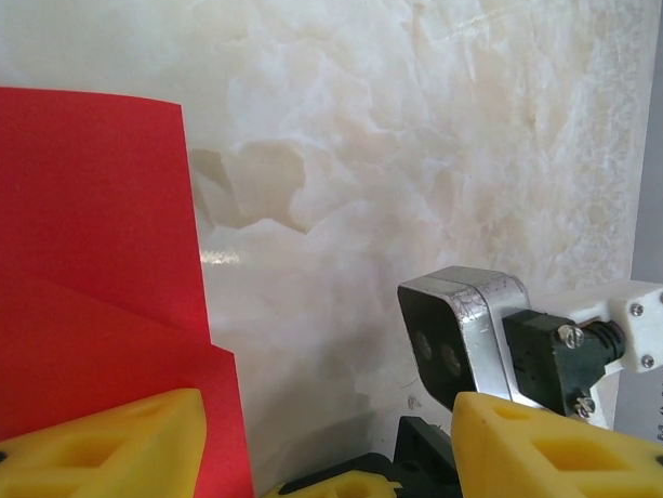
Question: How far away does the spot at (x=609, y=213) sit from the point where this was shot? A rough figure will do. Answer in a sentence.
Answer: From the viewpoint of this photo, the spot at (x=609, y=213) is 0.44 metres away.

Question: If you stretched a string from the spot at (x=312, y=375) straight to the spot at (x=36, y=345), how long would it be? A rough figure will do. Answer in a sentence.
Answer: The distance separating the spot at (x=312, y=375) and the spot at (x=36, y=345) is roughly 0.09 metres.

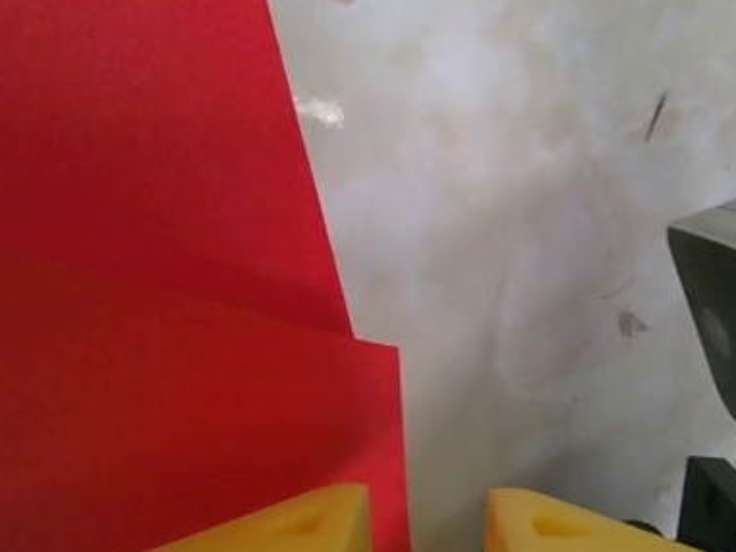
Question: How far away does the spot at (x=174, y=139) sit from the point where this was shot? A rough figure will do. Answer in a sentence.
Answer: From the viewpoint of this photo, the spot at (x=174, y=139) is 0.09 metres away.

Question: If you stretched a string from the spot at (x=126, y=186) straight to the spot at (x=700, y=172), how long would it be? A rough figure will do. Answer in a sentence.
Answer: The distance separating the spot at (x=126, y=186) and the spot at (x=700, y=172) is roughly 0.15 metres.

